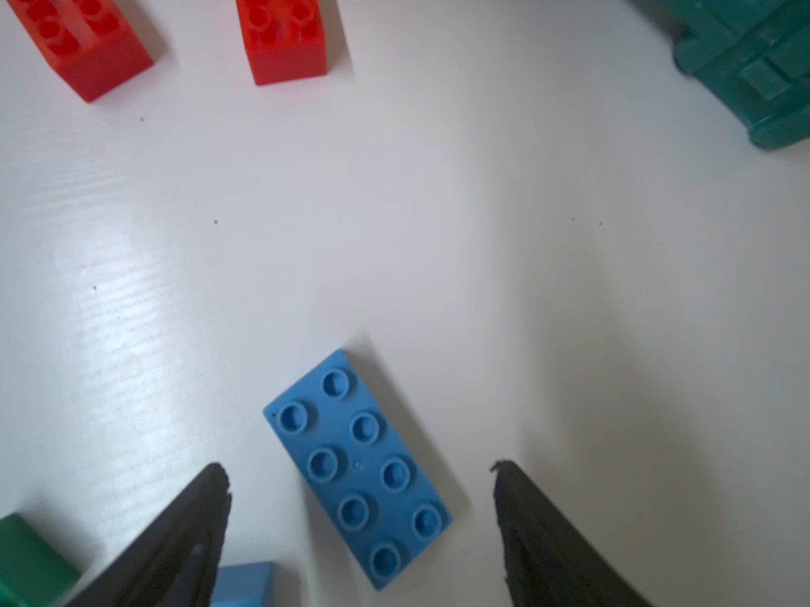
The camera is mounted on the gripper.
> Looking at the fingertips, which is closer: the blue rectangular studded plastic brick at <382, 503> or the red lego brick at <276, 0>?
blue rectangular studded plastic brick
> If the end effector should aim straight at the green brick at <2, 568>, what in-plane move is needed (cm)? Use signs: + is right and down.
-10.7, 3.2
> At what distance from the camera does the green brick at <2, 568> appear (cm)?
10.8
